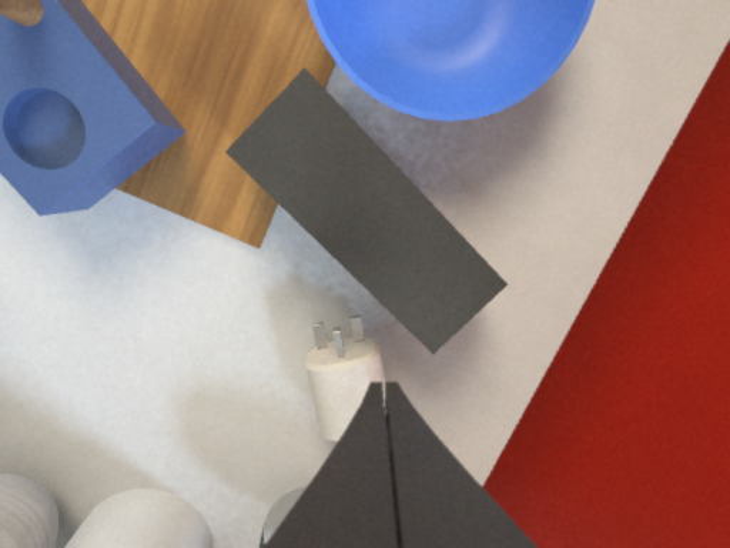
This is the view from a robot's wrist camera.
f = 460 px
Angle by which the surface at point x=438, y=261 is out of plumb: 90°
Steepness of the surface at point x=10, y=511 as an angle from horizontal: 76°
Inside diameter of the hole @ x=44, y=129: 3.5 centimetres
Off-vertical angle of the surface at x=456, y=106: 26°
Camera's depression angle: 77°
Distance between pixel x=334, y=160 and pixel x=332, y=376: 11.2 centimetres
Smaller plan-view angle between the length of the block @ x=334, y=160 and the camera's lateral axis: 45°
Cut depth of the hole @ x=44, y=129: 0.9 centimetres
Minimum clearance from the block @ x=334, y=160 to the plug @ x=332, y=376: 1.9 centimetres
